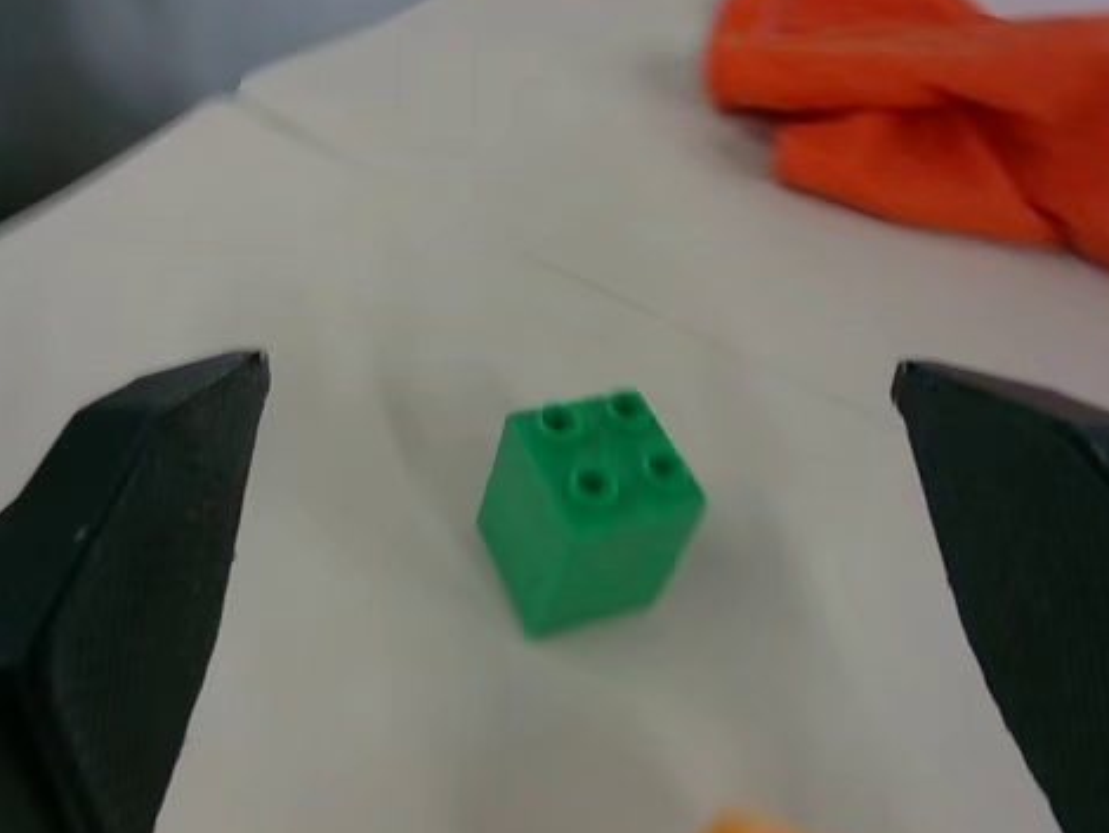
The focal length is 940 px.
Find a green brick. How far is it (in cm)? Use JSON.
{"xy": [588, 515], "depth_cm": 17.0}
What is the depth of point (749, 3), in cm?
43.6
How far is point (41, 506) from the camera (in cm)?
6.6
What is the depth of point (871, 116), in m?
0.366
